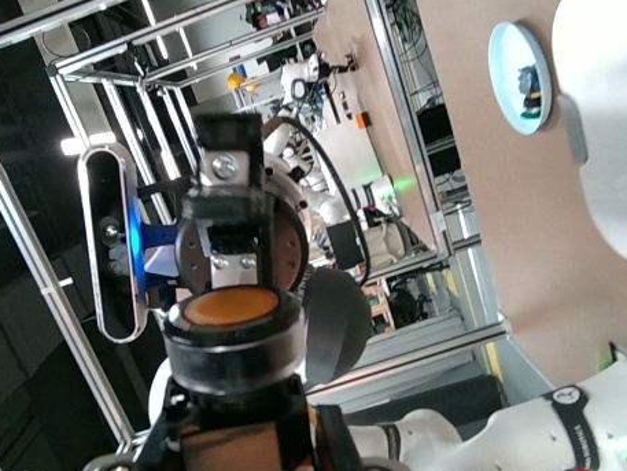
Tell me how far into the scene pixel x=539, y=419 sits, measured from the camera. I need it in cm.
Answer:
I'd say 79.3 centimetres.
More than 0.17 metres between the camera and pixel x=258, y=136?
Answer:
yes
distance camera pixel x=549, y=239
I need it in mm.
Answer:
Roughly 1009 millimetres from the viewpoint.
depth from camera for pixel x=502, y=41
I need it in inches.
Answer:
Close to 34.2 inches.
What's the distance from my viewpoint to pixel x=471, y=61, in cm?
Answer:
I'd say 109.4 centimetres.
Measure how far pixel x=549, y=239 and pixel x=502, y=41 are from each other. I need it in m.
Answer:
Somewhere around 0.376 metres.
